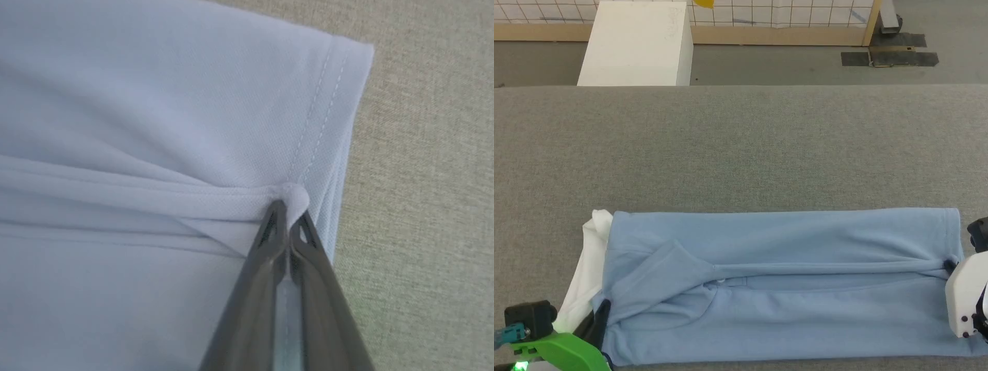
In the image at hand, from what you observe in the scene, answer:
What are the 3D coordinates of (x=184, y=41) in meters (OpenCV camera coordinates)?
(-0.026, -0.061, 0.112)

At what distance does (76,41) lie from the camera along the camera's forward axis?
0.114 metres

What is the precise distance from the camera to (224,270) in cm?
10.2

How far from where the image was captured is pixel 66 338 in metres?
0.105

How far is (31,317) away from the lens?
10.7cm

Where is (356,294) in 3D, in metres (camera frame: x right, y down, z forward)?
(0.044, 0.044, 0.101)

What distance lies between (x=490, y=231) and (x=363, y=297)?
0.065 m

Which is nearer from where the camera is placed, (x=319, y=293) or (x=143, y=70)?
(x=319, y=293)

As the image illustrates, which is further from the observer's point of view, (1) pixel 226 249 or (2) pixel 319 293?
(1) pixel 226 249

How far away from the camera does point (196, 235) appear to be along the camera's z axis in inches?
4.15

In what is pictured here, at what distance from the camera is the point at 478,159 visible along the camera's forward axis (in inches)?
4.18

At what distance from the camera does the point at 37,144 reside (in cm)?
11.0

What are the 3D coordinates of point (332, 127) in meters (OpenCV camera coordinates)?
(0.035, -0.024, 0.105)

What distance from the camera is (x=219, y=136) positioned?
108 millimetres

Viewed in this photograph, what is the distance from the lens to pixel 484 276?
10.0 cm

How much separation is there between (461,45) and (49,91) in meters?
0.190

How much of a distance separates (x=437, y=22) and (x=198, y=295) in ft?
0.561

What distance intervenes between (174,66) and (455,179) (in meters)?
0.132

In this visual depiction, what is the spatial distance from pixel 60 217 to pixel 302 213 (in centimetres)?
9.5

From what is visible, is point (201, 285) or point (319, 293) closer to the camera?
point (319, 293)

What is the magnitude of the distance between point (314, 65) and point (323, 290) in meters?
0.090
